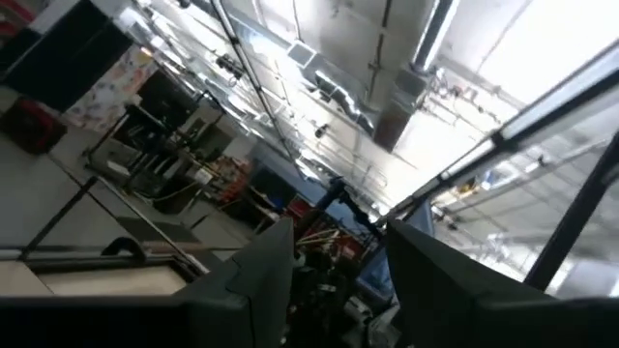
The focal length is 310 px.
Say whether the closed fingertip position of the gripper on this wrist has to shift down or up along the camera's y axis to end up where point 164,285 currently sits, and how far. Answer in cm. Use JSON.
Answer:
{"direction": "down", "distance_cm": 20.1}

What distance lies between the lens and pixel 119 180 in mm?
3628

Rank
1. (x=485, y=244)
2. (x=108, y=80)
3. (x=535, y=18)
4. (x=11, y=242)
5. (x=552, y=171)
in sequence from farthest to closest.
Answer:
(x=485, y=244), (x=108, y=80), (x=552, y=171), (x=535, y=18), (x=11, y=242)

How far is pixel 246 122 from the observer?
4640 millimetres

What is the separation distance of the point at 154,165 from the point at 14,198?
73.77 inches

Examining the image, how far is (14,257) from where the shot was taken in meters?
0.380

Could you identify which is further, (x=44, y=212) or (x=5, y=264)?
(x=44, y=212)

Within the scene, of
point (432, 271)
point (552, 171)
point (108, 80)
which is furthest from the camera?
point (108, 80)

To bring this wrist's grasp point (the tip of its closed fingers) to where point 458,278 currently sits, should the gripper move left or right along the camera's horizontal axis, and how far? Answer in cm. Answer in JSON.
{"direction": "right", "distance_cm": 2.0}

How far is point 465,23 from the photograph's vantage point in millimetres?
2275

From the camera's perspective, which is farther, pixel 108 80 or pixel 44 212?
pixel 108 80

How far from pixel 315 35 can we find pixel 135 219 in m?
2.614

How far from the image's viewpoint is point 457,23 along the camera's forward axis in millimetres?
2307

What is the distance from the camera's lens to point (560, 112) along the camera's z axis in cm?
224.3

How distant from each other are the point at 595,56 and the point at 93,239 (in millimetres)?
3528

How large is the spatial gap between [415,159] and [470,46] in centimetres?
177.3

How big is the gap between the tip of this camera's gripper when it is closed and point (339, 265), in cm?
56.4

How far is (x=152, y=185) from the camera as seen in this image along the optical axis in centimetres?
383.6

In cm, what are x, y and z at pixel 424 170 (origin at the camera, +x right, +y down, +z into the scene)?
(145.2, -7.4, 406.8)

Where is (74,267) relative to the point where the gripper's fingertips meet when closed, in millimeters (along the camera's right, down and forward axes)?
(-385, 125, 378)

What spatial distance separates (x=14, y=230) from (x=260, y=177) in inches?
111.07

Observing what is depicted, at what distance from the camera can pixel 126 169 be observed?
3734mm

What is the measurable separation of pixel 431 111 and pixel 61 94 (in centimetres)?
386.3

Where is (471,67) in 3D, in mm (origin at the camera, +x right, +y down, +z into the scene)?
(1303, -895, 2547)

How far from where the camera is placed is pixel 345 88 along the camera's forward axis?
3588mm

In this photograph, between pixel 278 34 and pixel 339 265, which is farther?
pixel 278 34

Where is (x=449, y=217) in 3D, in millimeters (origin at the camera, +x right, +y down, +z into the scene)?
(1913, 584, 4364)
